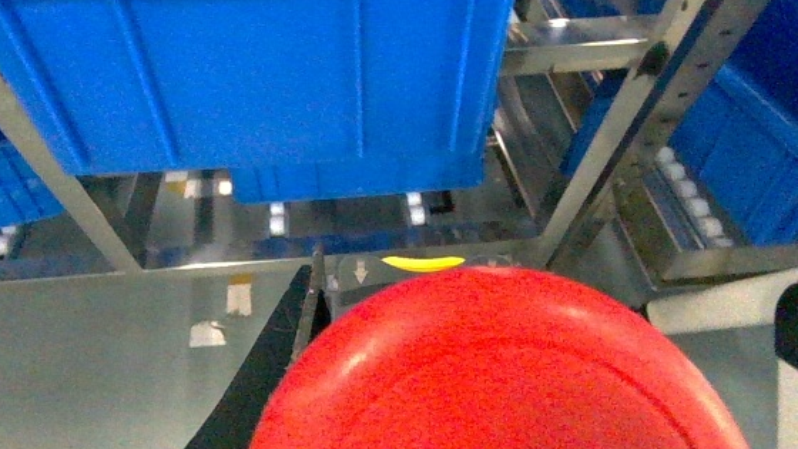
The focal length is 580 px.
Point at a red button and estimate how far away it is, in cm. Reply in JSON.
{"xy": [499, 382], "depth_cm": 5.5}
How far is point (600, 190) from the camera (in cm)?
87.6
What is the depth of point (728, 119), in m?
0.775
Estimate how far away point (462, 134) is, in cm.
41.7
